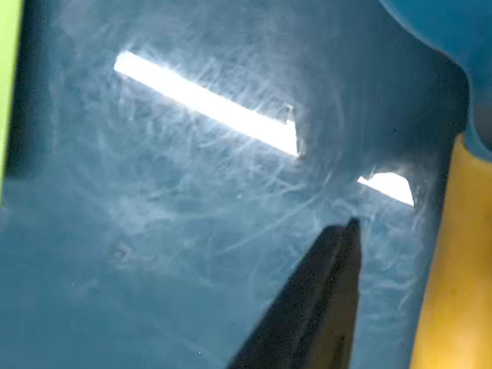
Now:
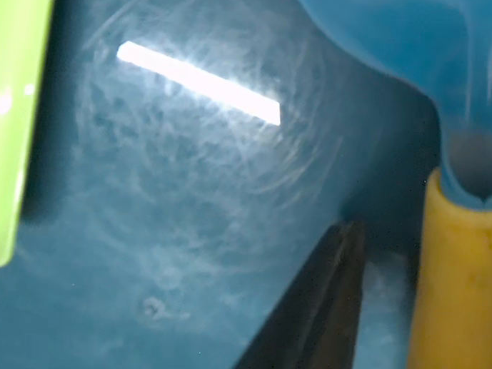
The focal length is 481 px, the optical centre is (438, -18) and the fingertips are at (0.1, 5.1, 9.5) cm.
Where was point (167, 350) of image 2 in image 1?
[136, 288]
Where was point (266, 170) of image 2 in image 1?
[212, 127]
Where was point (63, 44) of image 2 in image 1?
[34, 27]
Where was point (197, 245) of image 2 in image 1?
[156, 195]
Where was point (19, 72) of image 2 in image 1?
out of view
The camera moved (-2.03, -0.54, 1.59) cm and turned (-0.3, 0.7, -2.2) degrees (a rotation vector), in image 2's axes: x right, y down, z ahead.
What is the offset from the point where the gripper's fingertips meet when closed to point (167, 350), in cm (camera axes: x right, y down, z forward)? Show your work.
In image 1: (136, 288)
Lens distortion: small
Without the rotation = (136, 288) rotated by (0.3, -0.7, 2.2) degrees = (117, 275)
Parallax in y = 275 − 350 = -75 px
Pixels from centre = 275 − (-18) = 293 px
Depth = (focal length × move down − pixels from centre × move ahead) ÷ parallax = (481 × (-0.54) − 293 × 1.59) ÷ (-75) = (-259.74 − 465.87) ÷ (-75) = -725.61 ÷ (-75) = 9.7 cm
Right of the camera ≈ -5.5 cm
Down from the camera ≈ 6.9 cm
Offset = (right, down, depth) − fingertips = (-5.5, 6.9, 9.7) − (0.1, 5.1, 9.5) = (-5.6, 1.8, 0.2) cm
Between the fingers? no
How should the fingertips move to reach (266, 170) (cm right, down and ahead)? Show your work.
In image 1: (212, 127)
Lens distortion: small
Without the rotation = (212, 127) rotated by (0.3, -0.7, 2.2) degrees = (200, 116)
Parallax in x = 200 − 266 = -66 px
Pixels from centre = 200 − 438 = -238 px
Depth = (focal length × move right − pixels from centre × move ahead) ÷ parallax = (481 × (-2.03) − (-238) × 1.59) ÷ (-66) = (-976.43 − (-378.42)) ÷ (-66) = -598.01 ÷ (-66) = 9.1 cm
Right of the camera ≈ -3.3 cm
Down from the camera ≈ 3.3 cm
Offset = (right, down, depth) − fingertips = (-3.3, 3.3, 9.1) − (0.1, 5.1, 9.5) = (-3.4, -1.8, -0.4) cm
Between the fingers? maybe
